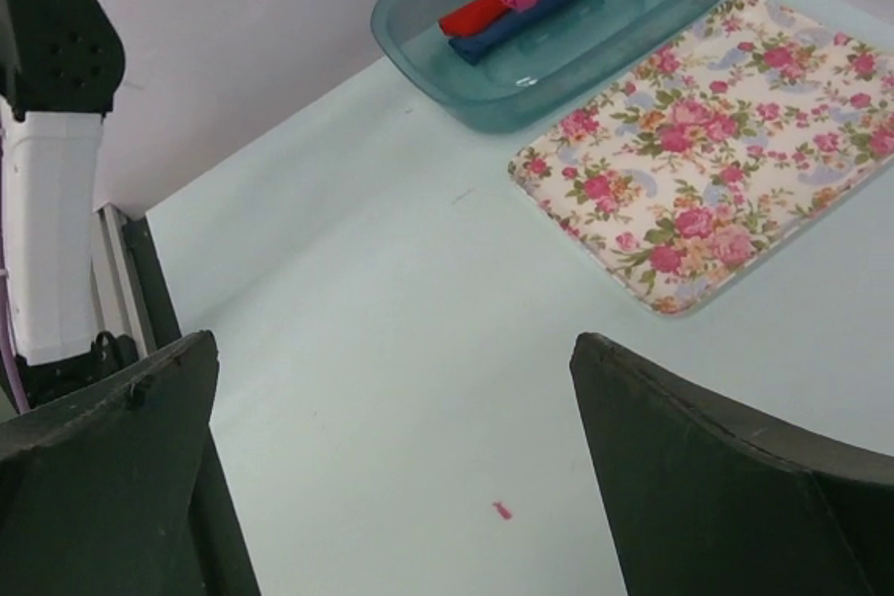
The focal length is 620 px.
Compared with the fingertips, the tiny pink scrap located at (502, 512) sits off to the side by 3 inches to the right.
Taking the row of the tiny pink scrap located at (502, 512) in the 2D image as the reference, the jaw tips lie above it.
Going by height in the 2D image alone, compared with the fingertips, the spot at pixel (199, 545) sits lower.
